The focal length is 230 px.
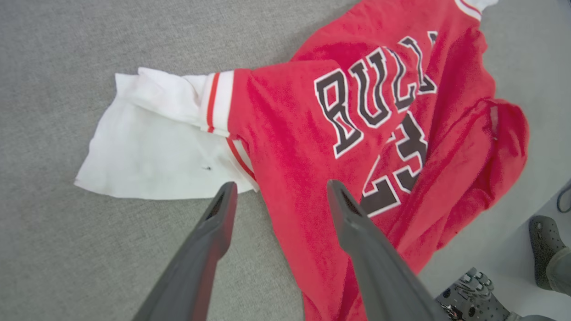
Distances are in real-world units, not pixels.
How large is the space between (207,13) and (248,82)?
9.1 centimetres

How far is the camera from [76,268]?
153 millimetres

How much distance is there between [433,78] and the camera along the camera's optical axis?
219 mm

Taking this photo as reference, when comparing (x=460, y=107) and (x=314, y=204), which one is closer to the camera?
(x=314, y=204)

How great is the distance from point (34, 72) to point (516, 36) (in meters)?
0.543

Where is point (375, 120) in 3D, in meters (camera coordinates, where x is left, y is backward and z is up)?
(-0.070, -0.176, 0.031)

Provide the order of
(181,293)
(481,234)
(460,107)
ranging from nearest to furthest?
1. (181,293)
2. (460,107)
3. (481,234)

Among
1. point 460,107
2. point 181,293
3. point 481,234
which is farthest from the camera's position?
point 481,234

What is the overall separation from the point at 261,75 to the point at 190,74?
0.208ft

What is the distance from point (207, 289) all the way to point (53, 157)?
0.559 ft

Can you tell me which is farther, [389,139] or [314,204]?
[389,139]

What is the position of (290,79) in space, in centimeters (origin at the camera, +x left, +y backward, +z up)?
(-0.4, -15.9, 5.8)

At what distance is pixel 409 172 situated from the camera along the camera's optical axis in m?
0.208

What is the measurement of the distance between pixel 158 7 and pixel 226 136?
0.131 m

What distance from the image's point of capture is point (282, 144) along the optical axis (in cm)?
16.1

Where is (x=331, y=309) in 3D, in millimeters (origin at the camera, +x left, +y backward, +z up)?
(-37, -185, -121)

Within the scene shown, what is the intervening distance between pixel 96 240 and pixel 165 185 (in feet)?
0.197

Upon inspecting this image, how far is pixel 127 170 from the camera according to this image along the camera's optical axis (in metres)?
0.162

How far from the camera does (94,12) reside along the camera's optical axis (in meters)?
0.169

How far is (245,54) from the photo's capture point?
19.0 centimetres

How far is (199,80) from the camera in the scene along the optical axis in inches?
6.01

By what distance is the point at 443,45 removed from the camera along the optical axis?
22.3cm

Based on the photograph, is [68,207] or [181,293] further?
[68,207]
